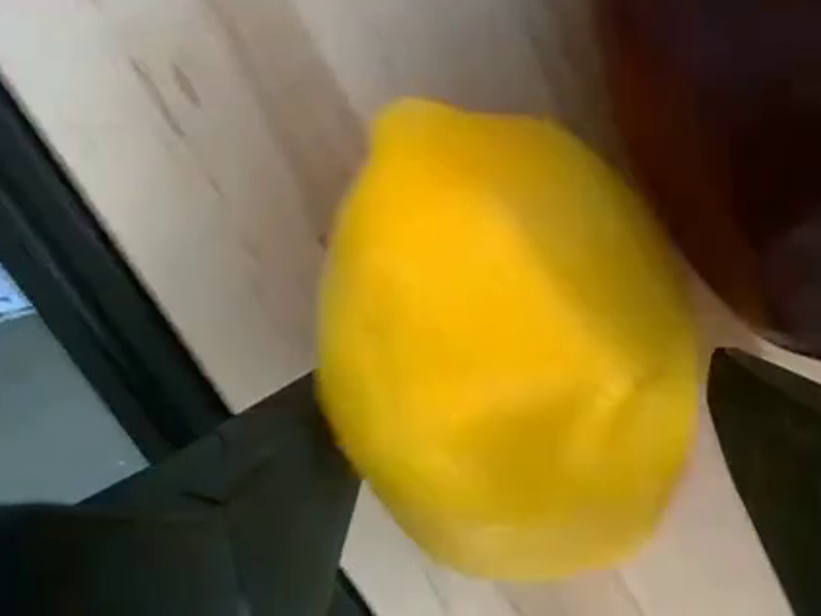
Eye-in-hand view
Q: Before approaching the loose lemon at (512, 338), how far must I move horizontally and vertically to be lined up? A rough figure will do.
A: 8 millimetres to the left, then 21 millimetres up.
